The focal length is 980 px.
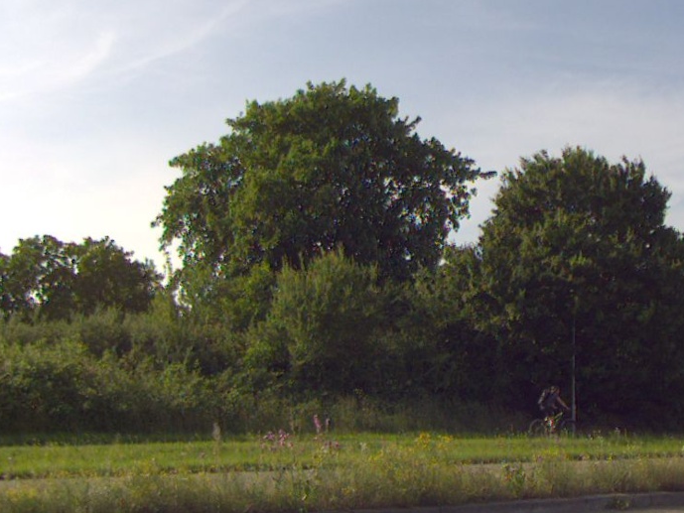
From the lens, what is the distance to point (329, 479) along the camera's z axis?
9.57 m

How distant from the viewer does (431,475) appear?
10.2 metres

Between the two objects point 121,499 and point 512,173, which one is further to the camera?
point 512,173

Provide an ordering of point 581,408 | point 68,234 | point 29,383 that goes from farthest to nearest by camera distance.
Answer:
point 68,234
point 581,408
point 29,383

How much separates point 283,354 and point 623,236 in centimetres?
1290

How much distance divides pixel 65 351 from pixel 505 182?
18.7 meters

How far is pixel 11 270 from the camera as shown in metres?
57.0

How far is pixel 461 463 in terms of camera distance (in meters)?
10.7

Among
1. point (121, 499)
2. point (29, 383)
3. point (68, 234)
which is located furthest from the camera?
point (68, 234)

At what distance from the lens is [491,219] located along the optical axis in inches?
1477

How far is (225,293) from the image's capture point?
132 ft

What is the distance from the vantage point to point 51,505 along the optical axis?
8.54 metres

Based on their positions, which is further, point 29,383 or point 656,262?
point 656,262

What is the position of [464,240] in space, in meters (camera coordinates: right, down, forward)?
(4.28, -0.52, 34.25)

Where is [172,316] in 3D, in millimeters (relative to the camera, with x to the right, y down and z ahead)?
(-6189, 2098, 35993)

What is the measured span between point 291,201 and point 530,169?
12.0 metres

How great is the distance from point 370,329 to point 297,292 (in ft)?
11.1

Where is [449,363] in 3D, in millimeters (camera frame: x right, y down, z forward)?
(3851, 3677, 34567)

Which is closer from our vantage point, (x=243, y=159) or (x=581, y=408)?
(x=581, y=408)

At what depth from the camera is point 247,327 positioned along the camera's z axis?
36230 millimetres

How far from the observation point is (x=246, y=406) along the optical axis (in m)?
30.0

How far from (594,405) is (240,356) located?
13.3 meters

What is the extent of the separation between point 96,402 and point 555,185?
1857 centimetres
